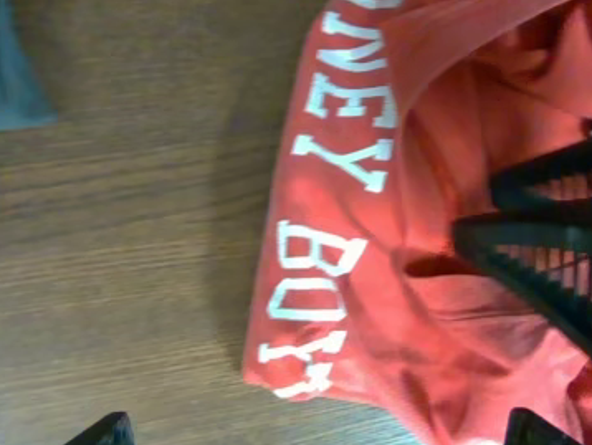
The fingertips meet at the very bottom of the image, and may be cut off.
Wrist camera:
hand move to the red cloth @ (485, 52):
right: 66 millimeters, up: 48 millimeters, forward: 159 millimeters
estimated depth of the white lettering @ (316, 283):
212 millimeters
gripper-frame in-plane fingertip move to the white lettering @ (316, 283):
left: 2 millimeters, down: 33 millimeters
